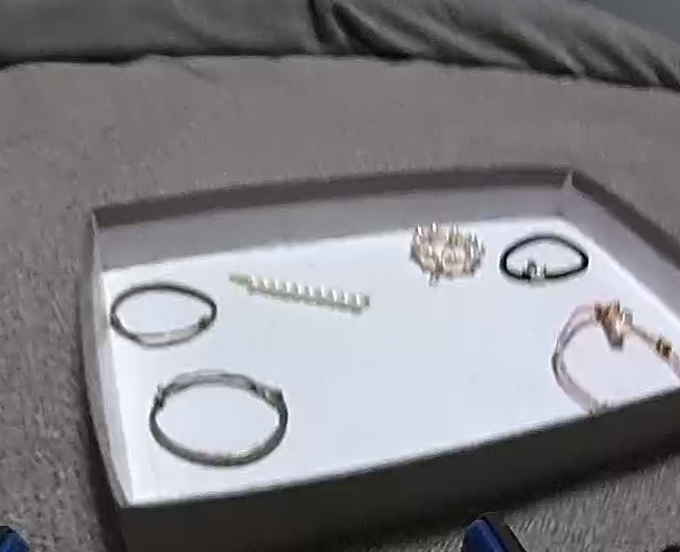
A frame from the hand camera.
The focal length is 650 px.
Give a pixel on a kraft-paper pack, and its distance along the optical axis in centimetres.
I can't answer that: there isn't a kraft-paper pack in the photo.

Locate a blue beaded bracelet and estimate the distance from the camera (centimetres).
I don't see the blue beaded bracelet anywhere in the frame.

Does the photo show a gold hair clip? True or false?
true

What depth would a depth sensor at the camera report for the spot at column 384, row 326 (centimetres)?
That's 29 cm.

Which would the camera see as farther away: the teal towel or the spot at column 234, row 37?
I can't tell, because I don't see any teal towel.

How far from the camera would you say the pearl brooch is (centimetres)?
About 35 cm.

